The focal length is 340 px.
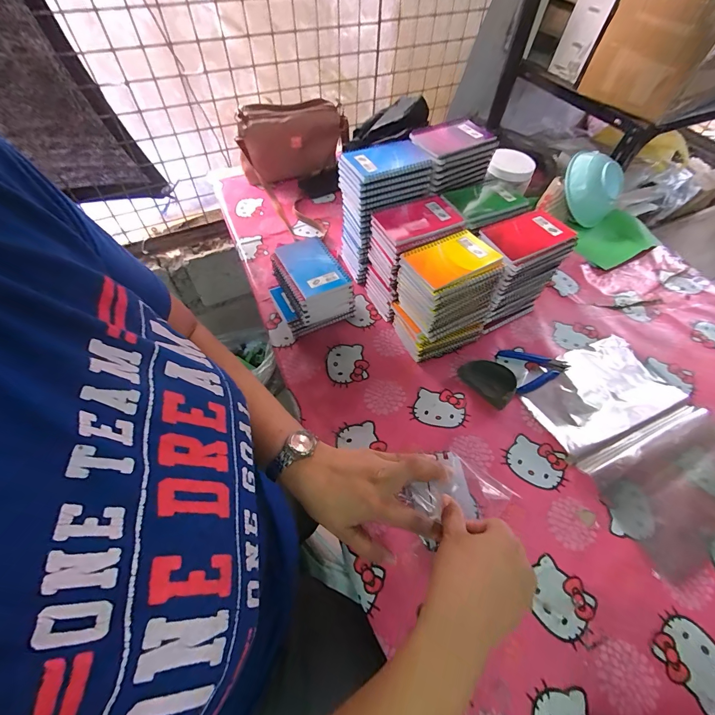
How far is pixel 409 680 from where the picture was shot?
21.2 cm

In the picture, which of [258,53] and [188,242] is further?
[188,242]

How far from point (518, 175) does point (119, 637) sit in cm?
82.7

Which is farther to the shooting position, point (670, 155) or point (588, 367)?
point (670, 155)

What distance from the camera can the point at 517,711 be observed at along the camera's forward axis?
0.359 meters

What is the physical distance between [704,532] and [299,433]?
1.822 ft

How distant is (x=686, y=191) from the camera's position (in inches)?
42.93

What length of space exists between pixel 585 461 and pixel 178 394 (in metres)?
0.554

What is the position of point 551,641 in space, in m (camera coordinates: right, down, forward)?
(0.222, 0.326, 0.391)

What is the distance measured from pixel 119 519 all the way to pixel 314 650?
1.132ft

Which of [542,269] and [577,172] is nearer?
[542,269]

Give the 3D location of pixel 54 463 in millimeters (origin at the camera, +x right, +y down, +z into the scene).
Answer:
(-148, 52, 166)

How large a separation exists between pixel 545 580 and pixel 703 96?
1.155m

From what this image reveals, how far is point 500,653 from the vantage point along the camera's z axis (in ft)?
1.254

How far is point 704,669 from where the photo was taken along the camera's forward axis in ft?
1.253

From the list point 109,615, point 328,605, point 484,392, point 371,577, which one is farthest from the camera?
point 484,392

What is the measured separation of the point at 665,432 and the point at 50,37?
1370 millimetres

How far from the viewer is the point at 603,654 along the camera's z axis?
38.8cm

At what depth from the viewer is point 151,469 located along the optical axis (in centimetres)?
20.3

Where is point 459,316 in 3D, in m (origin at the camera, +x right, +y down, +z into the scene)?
(0.164, -0.066, 0.549)

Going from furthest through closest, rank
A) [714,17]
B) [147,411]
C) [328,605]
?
[714,17] > [328,605] > [147,411]

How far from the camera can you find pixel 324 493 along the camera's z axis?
32.8cm

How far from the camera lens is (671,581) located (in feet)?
1.397
